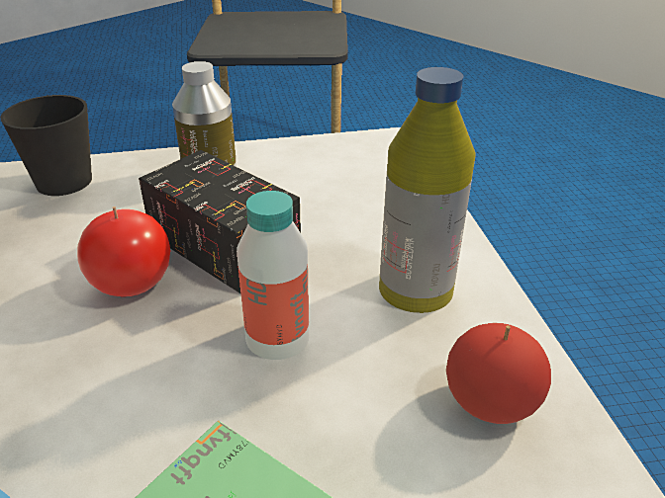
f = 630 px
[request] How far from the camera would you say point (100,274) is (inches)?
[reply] 18.5 in
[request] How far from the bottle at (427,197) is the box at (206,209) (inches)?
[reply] 7.0 in
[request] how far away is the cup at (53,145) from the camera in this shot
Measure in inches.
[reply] 23.5 in
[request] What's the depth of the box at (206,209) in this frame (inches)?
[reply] 19.7 in
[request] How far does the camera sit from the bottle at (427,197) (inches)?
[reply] 17.1 in
